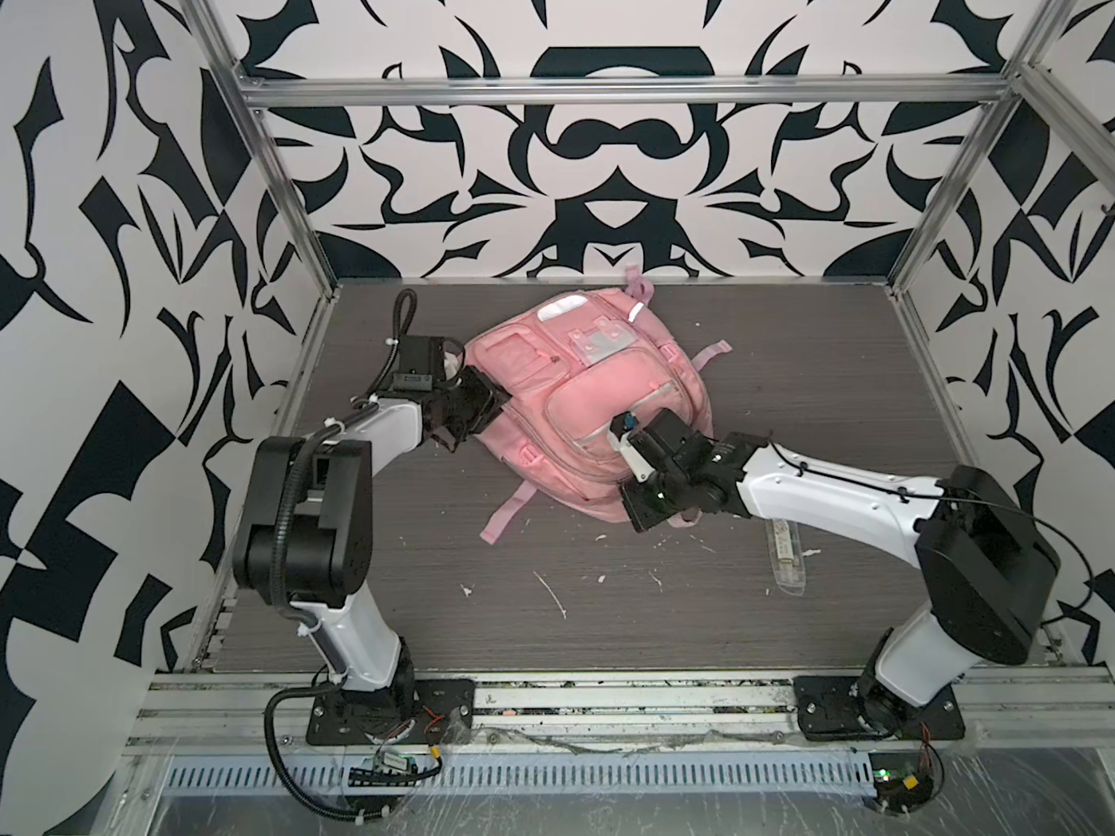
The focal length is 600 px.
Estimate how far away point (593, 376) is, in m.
0.982
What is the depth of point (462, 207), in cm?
115.2
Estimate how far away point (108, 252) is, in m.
0.711
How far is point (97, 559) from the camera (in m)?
0.710
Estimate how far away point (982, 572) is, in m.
0.449
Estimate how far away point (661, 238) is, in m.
1.208
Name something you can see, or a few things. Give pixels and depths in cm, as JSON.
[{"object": "white slotted cable duct", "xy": [324, 778], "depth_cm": 71.3}, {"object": "aluminium frame rail", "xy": [192, 714], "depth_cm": 76.6}]
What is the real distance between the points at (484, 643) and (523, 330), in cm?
48.9
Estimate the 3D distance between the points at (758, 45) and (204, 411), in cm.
99.9
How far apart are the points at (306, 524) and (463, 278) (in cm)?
84.1
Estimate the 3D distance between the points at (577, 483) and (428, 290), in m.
0.572
